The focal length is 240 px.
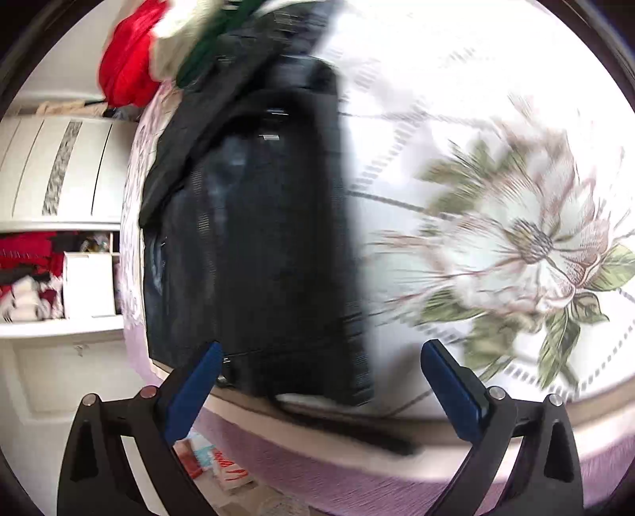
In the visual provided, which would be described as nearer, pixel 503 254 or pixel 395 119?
pixel 503 254

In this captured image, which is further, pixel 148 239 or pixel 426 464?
pixel 148 239

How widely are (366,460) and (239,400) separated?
5.74 inches

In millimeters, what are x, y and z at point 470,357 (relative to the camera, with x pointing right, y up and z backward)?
(75, -44, -99)

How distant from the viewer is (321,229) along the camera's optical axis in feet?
0.48

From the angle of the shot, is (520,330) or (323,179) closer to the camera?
(520,330)

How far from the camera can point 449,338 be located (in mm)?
107

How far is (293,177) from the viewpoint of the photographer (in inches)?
6.24

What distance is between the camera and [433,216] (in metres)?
0.11

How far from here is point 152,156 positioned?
489 mm

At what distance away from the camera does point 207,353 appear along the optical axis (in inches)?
3.70

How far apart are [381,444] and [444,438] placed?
43mm

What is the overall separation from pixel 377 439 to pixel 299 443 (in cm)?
7.8

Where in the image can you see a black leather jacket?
[254,238]

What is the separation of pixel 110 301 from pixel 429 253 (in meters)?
1.86

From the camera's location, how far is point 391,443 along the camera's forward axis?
122 millimetres

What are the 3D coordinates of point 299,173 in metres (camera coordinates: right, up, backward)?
(-0.013, 0.064, -0.155)

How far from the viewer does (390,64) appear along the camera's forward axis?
118 mm
